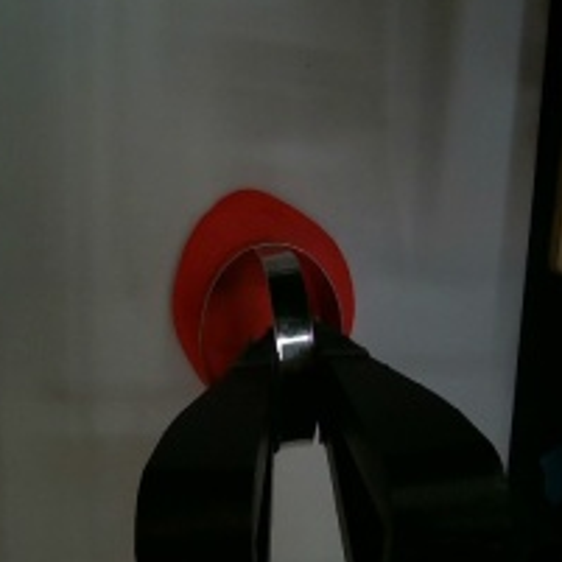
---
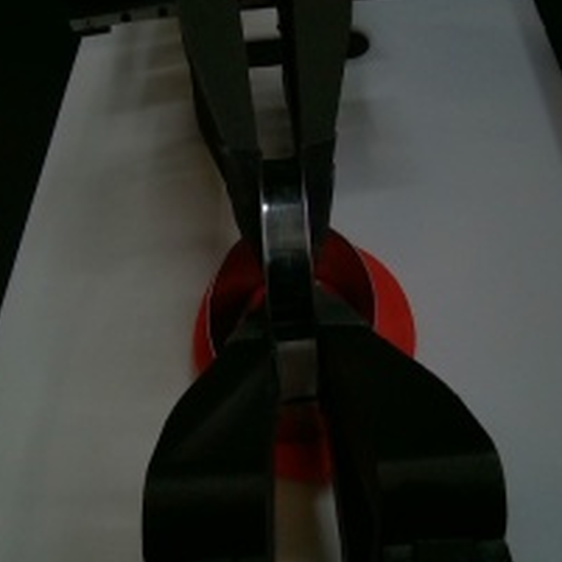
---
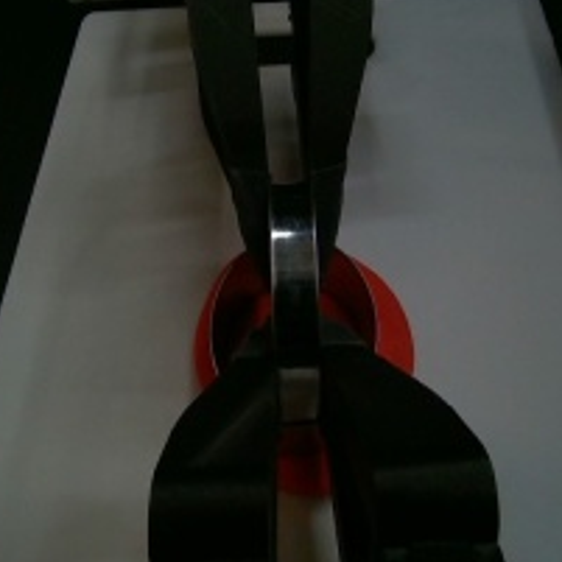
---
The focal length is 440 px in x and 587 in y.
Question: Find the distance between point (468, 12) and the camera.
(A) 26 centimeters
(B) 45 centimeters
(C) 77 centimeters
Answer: A

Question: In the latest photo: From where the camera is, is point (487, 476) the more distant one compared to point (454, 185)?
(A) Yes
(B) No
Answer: B

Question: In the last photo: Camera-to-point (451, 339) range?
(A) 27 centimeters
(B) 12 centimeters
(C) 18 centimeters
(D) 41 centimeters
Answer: C

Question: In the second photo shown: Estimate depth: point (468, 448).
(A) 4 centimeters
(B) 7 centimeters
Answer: B

